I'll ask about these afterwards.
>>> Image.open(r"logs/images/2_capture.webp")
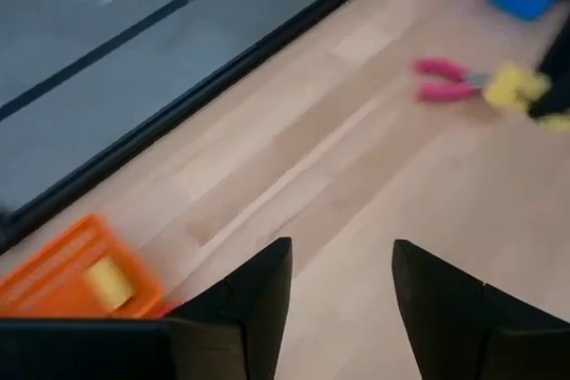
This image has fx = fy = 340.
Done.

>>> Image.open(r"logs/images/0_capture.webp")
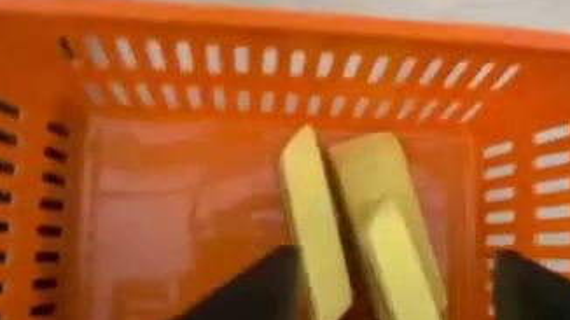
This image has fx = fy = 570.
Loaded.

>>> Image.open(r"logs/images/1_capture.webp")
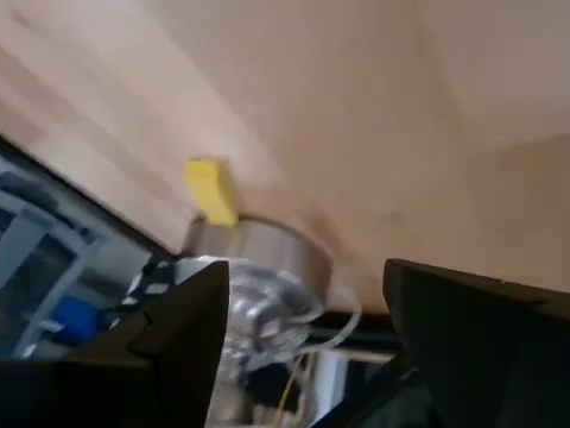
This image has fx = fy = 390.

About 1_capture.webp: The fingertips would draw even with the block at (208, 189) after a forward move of 0.133 m.
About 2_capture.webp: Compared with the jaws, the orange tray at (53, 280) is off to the left.
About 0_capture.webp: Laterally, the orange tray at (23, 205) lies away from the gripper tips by 0.089 m left.
